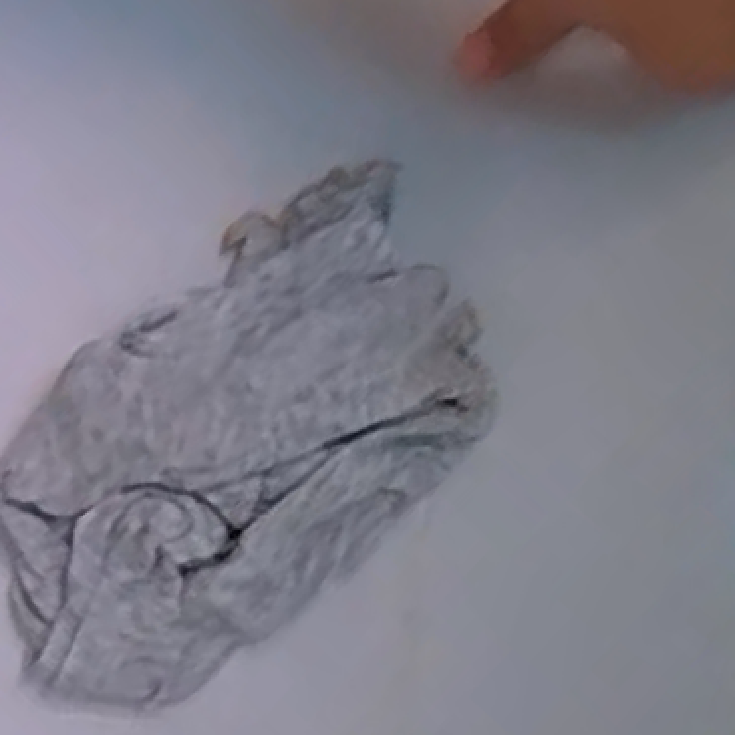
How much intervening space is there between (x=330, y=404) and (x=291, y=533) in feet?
0.14

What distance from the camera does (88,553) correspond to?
40.3cm

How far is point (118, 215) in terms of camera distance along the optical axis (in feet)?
1.52

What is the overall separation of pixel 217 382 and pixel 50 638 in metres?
0.10

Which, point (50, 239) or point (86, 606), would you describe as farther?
point (50, 239)

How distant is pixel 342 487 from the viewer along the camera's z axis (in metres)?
0.40

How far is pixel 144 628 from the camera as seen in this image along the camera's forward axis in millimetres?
406

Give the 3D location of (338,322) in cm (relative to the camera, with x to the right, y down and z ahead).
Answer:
(-1.0, -1.5, 40.5)

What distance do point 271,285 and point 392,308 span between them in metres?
0.04

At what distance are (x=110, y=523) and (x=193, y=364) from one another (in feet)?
0.19

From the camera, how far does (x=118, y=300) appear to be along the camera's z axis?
1.516 ft

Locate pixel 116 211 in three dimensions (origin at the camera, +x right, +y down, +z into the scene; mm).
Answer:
(-95, -59, 464)

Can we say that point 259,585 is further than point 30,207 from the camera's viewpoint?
No

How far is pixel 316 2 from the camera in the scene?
47.7 centimetres

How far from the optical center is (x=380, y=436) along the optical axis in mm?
395

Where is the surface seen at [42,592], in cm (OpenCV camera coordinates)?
(-10.7, 7.4, 40.9)

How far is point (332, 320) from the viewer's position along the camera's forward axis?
0.40 m

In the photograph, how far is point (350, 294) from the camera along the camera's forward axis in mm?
418

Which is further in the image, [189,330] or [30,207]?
[30,207]

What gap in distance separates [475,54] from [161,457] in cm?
19.0

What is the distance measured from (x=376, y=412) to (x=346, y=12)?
176 millimetres
